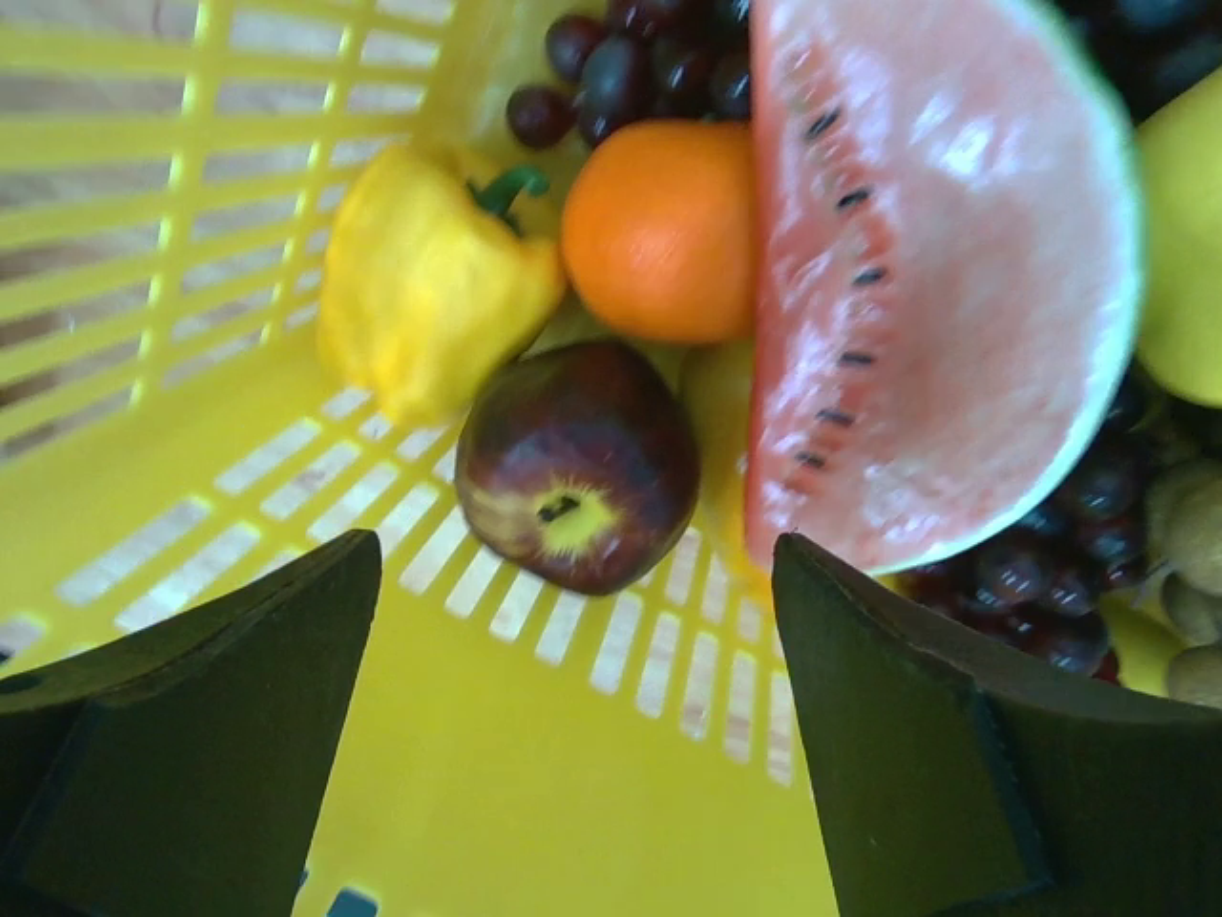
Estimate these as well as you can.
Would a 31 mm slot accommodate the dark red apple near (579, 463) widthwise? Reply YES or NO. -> NO.
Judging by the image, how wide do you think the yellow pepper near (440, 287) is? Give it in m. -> Approximately 0.069 m.
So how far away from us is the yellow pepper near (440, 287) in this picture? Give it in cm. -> Approximately 20.8 cm.
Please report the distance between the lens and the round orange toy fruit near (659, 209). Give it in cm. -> Approximately 18.7 cm.
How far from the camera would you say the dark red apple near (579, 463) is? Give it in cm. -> Approximately 19.4 cm.
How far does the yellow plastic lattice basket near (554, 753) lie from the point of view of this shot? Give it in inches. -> Approximately 7.6 in.
